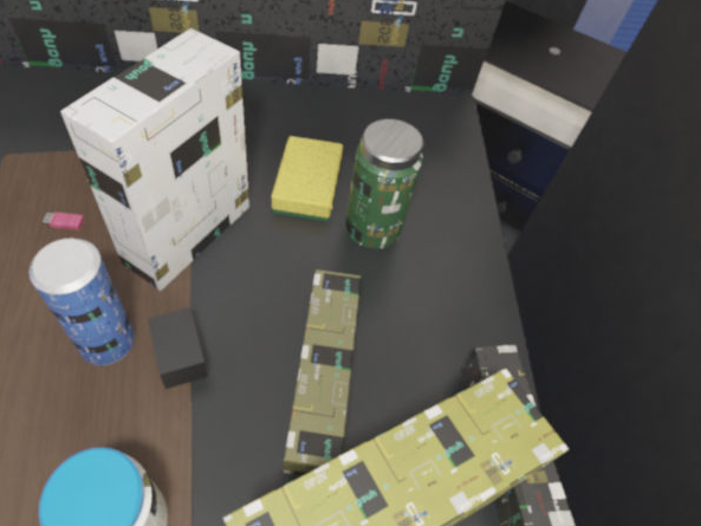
Prompt: How far away does the jar located at (383, 182) sit from the point where this was shot in cm? Leave out the unit.
Response: 52.2

Prompt: How far from the camera would you say the box located at (166, 154) is in cm? Leave out the unit.
Response: 44.3

Prompt: Let me know the depth of the spot at pixel (128, 461). I need it in cm. Leave out the unit.
Response: 35.5

Prompt: how far the box located at (166, 154) from the plug located at (64, 220)
I need it in cm. Leave out the unit.
Response: 21.5

Prompt: how far away is the spot at pixel (598, 71) from the camera in this shot
I need it in cm. Leave out the unit.
Response: 126.7

Prompt: Compared with the spot at pixel (221, 58), is the plug located at (64, 220) farther from the camera?
Response: Yep.

Prompt: Depth reading at the spot at pixel (332, 501) in cm? Leave out the unit.
Response: 30.3

